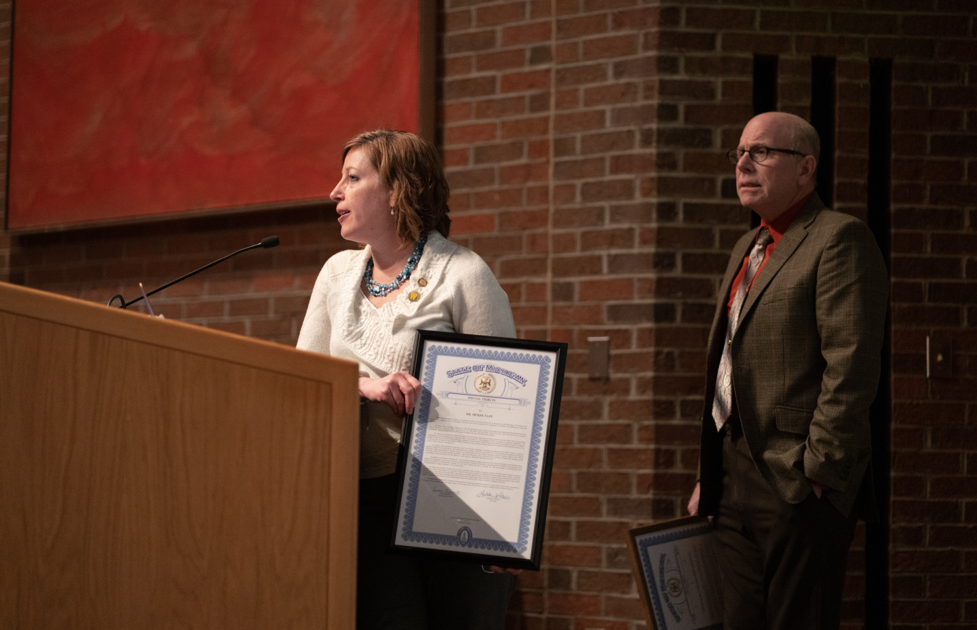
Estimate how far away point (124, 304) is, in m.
5.041
